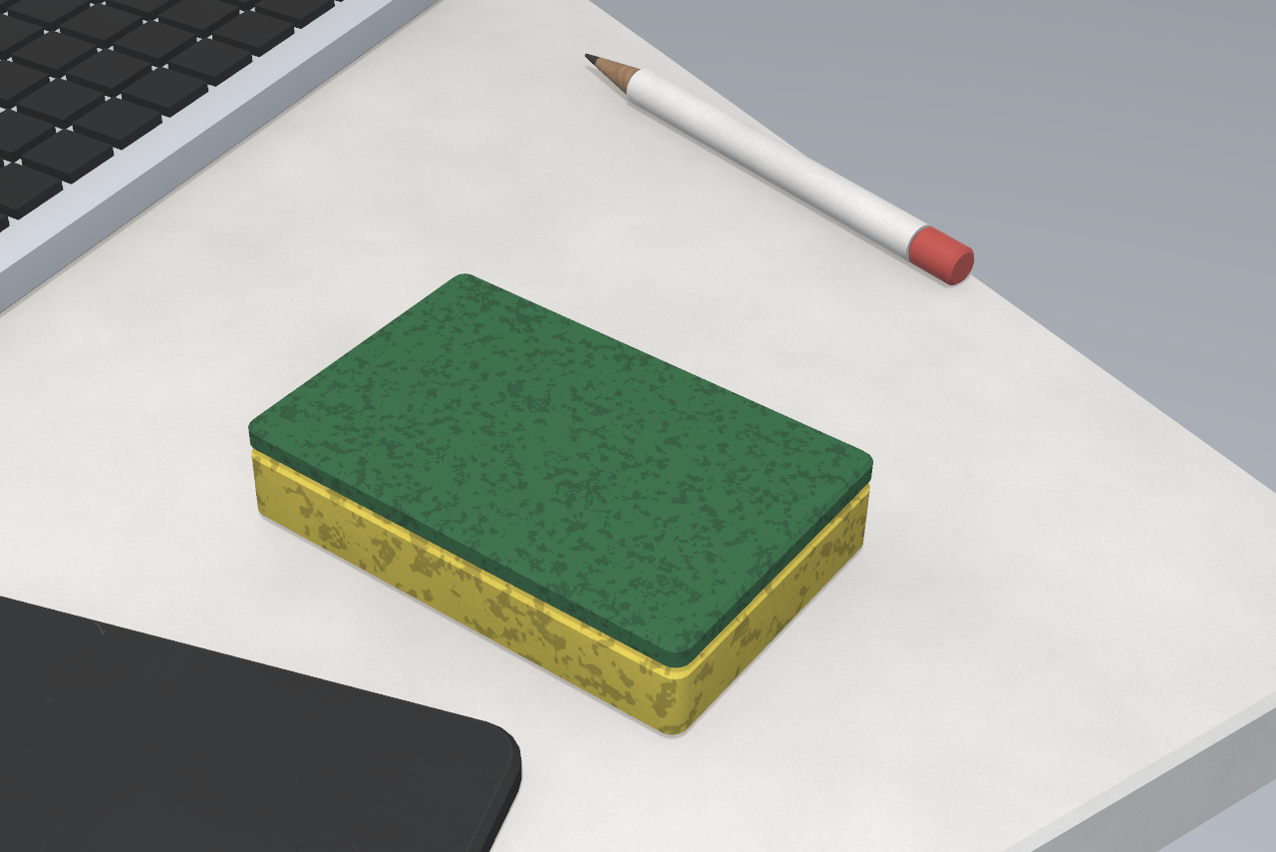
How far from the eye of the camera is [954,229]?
70.46 inches

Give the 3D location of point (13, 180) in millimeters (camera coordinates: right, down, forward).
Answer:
(-154, -61, 514)

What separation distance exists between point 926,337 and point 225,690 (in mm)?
196

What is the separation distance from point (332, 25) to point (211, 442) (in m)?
0.169

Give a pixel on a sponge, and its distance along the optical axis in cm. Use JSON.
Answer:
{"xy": [565, 496], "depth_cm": 41.3}

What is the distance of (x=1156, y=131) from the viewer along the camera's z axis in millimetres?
1928

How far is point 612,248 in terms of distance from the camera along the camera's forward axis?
527 millimetres

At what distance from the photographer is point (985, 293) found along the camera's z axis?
0.515m

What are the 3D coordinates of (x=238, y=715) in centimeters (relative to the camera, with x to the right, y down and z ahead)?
(-7.4, 5.4, 38.8)

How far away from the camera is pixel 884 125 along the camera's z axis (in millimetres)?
1924

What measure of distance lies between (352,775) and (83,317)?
0.560 feet

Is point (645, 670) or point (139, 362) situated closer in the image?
point (645, 670)

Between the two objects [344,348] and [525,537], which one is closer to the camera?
[525,537]

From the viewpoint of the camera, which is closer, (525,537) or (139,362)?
(525,537)

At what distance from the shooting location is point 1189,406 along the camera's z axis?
160.5 centimetres

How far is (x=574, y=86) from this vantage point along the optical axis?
0.590 meters

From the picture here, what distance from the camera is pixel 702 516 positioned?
0.410 meters

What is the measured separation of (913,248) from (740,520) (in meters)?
0.134
